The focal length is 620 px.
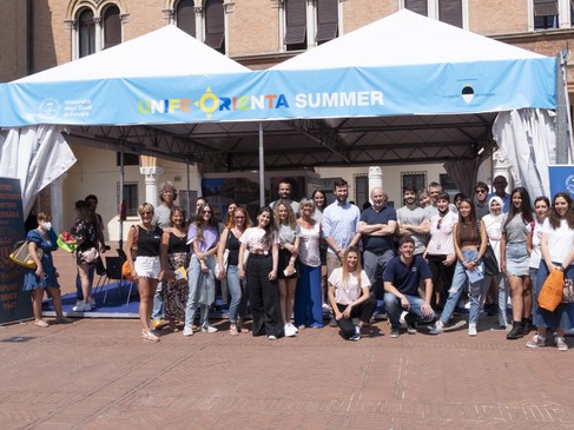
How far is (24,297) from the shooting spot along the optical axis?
871 centimetres

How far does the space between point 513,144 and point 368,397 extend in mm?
3962

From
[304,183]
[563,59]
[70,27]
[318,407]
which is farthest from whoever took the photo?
[70,27]

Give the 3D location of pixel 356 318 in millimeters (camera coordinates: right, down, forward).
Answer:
(822, 1224, 7335)

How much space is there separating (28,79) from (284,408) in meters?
6.14

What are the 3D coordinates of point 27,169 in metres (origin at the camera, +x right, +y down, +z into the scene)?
(-3.51, -0.62, 8.61)

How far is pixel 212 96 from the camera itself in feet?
26.1

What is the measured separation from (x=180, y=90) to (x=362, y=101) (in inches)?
91.7

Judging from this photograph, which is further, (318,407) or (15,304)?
(15,304)

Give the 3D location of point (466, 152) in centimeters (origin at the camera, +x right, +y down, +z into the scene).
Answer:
(429, -150, 1478)

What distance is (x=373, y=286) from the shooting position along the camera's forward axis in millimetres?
7637

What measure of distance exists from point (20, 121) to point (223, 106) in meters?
2.81

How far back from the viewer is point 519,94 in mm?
7245

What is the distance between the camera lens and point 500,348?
6.61 meters

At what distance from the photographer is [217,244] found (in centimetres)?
773

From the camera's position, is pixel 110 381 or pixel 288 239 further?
pixel 288 239

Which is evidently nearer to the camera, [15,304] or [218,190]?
[15,304]

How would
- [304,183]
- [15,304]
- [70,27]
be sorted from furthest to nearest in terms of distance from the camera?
[70,27]
[304,183]
[15,304]

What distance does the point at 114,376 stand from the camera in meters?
5.95

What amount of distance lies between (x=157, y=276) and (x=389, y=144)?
8466mm

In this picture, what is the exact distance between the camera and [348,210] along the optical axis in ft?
25.5

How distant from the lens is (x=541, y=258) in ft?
21.6

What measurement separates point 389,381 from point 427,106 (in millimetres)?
3486
